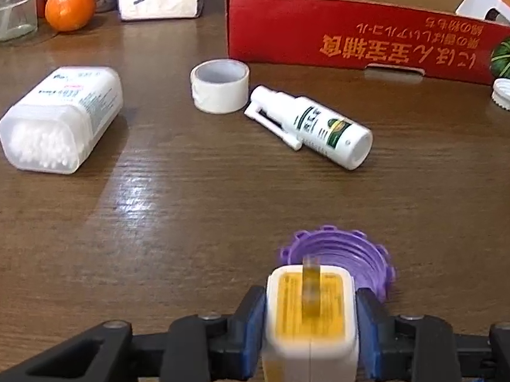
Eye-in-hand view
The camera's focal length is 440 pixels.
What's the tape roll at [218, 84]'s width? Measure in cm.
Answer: Somewhere near 4.4 cm.
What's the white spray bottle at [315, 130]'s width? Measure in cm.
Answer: Somewhere near 3.4 cm.
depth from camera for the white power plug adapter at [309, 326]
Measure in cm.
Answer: Its depth is about 13.0 cm.
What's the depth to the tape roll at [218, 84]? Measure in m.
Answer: I'd say 0.311 m.
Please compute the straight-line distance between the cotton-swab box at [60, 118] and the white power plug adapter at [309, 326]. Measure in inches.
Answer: approx 8.2 in
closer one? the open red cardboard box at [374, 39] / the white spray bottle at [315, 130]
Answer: the white spray bottle
